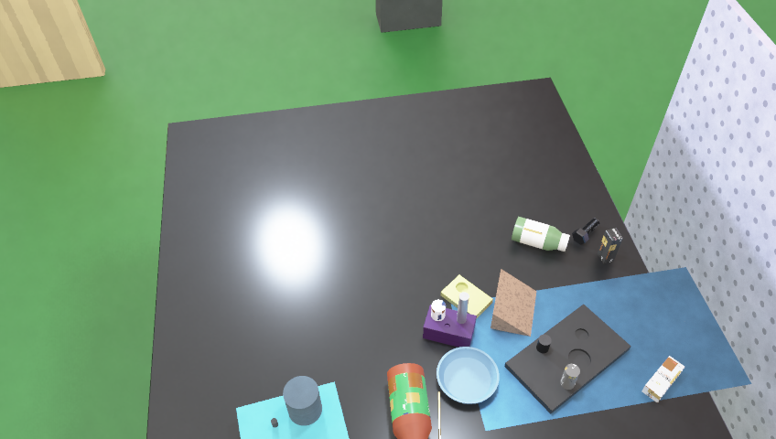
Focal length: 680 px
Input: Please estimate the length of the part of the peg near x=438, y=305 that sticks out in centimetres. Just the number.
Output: 3
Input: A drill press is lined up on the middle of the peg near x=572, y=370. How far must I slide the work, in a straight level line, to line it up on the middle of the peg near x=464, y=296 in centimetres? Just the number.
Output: 18
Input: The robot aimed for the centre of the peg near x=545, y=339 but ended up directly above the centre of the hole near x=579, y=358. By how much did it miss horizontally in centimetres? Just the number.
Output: 6
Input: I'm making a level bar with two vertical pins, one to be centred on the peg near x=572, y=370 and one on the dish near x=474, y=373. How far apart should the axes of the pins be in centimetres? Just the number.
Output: 15
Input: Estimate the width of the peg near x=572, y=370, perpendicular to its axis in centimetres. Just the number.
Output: 2
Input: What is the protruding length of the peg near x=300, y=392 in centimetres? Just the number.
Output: 5
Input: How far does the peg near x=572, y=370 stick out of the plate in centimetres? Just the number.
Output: 4
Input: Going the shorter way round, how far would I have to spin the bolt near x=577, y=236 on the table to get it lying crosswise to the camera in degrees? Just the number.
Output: 45
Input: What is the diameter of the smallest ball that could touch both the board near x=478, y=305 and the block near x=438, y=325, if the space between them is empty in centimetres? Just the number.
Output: 1
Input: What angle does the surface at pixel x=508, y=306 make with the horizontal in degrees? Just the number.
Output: 34
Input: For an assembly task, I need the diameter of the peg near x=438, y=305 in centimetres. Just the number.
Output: 2
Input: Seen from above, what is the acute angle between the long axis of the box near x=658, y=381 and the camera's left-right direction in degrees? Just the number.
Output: 45
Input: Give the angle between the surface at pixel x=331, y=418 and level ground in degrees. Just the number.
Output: 0
